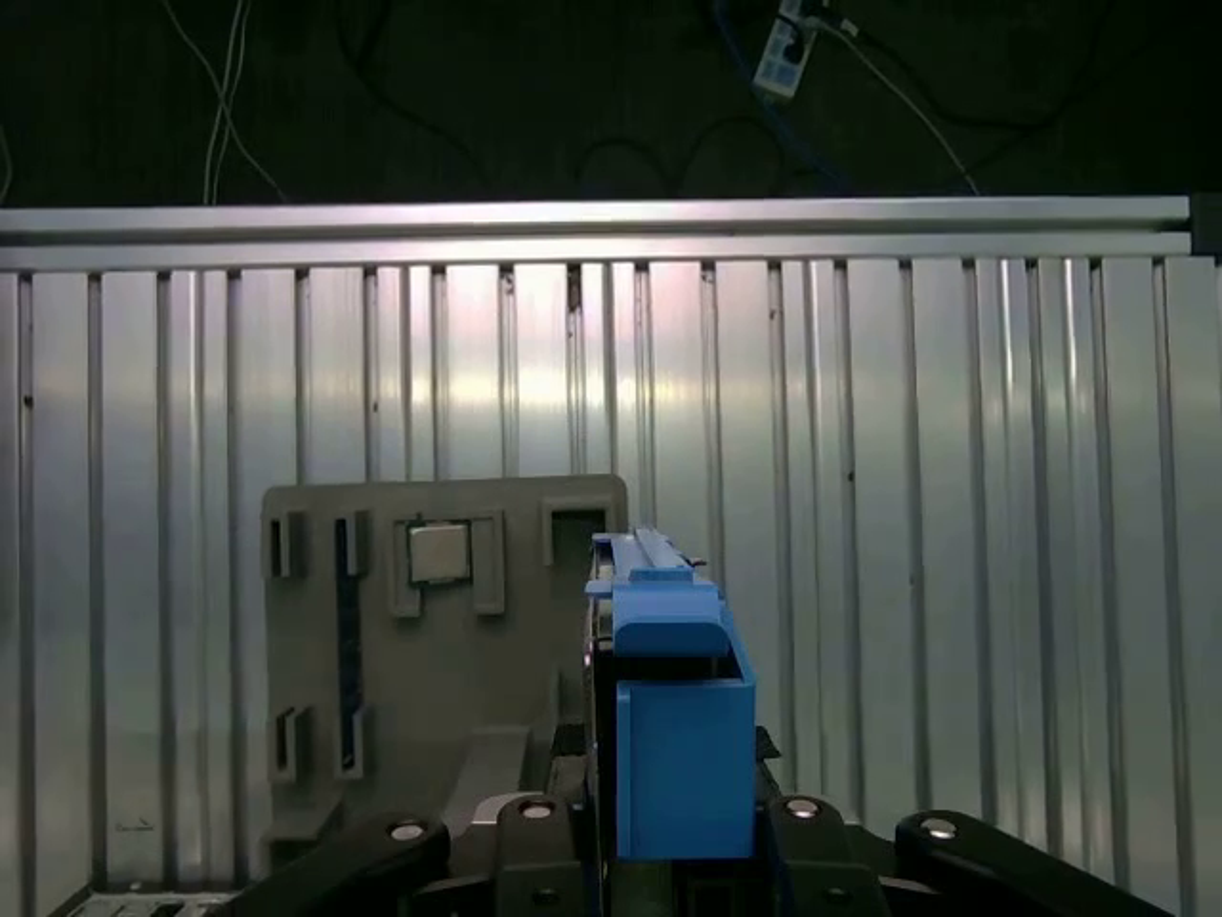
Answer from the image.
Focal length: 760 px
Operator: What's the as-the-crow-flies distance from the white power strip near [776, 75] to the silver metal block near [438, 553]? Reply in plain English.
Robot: The real-world distance between the white power strip near [776, 75] and the silver metal block near [438, 553] is approximately 121.0 cm.
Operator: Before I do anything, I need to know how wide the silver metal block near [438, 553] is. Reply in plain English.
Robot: The true width of the silver metal block near [438, 553] is 3.1 cm.
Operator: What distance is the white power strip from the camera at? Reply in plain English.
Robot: The range from the camera to the white power strip is 130.9 cm.
